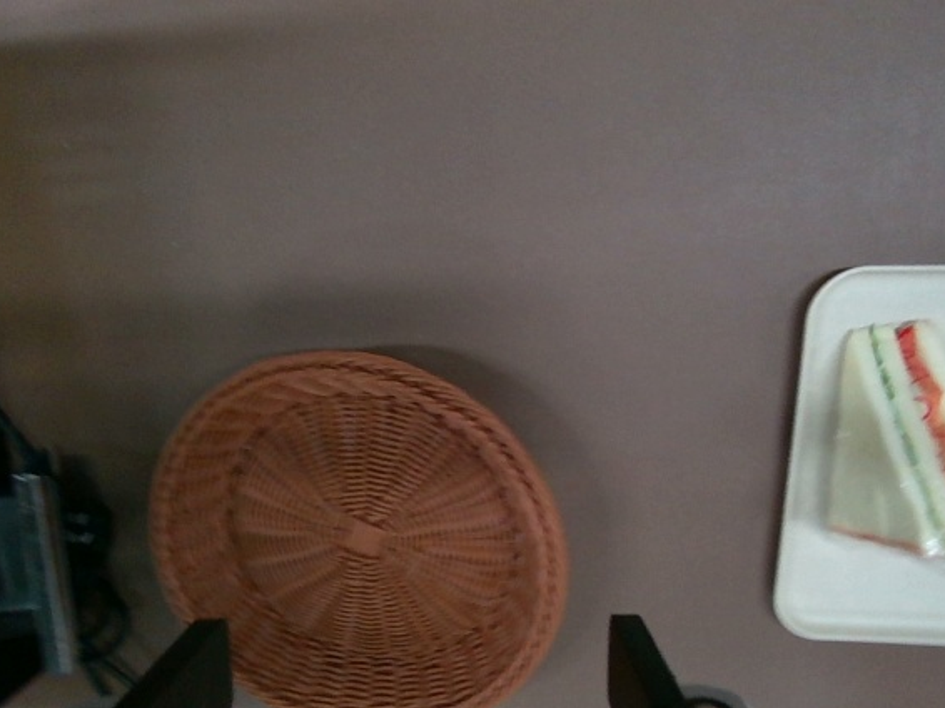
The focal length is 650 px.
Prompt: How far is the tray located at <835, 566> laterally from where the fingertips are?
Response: right: 25.1 cm

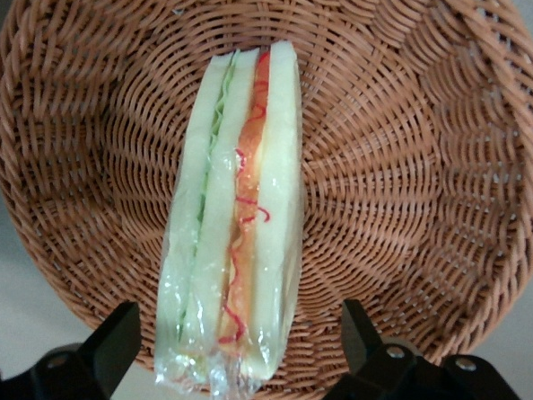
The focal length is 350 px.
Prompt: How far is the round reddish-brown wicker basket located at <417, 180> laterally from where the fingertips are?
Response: right: 8.9 cm

